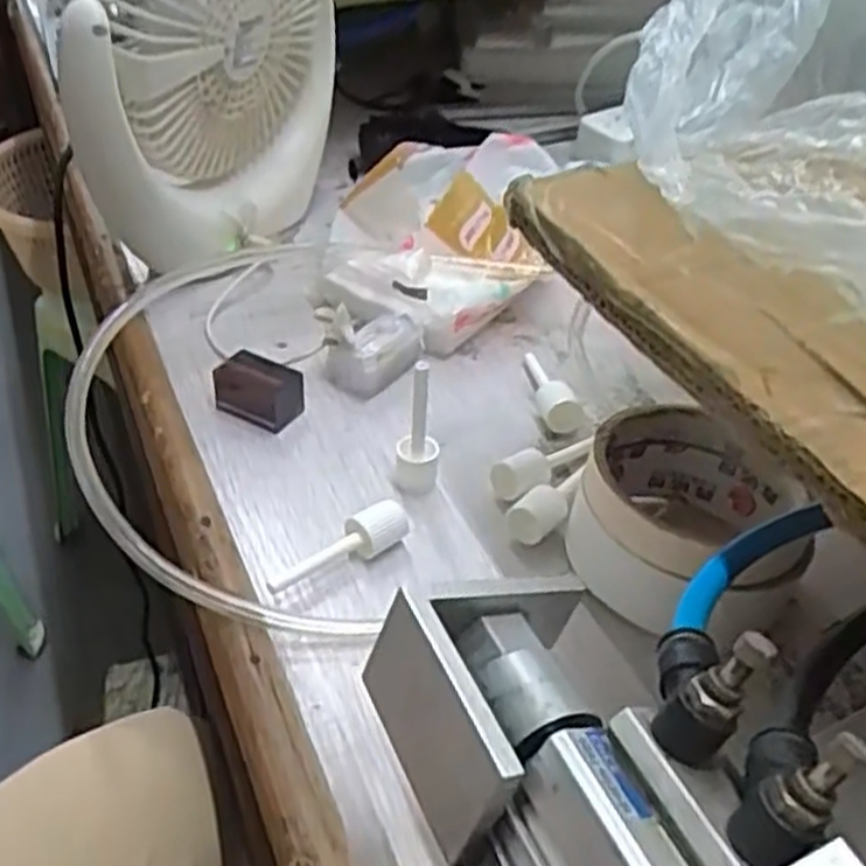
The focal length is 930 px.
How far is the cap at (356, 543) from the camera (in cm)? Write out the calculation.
Opposite edges: (271, 593), (405, 511)
True span ≈ 6.3 cm
Apparent span = √((405 - 271)² + (593 - 511)²) = 157 px
Depth = focal length × true span / apparent span = 930 × 6.3 / 157 = 37.3 cm
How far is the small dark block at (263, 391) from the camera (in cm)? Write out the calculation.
Opposite edges: (213, 370), (303, 411)
True span ≈ 4.9 cm
Apparent span = √((303 - 213)² + (411 - 370)²) = 99 px
Depth = focal length × true span / apparent span = 930 × 4.9 / 99 = 46.0 cm
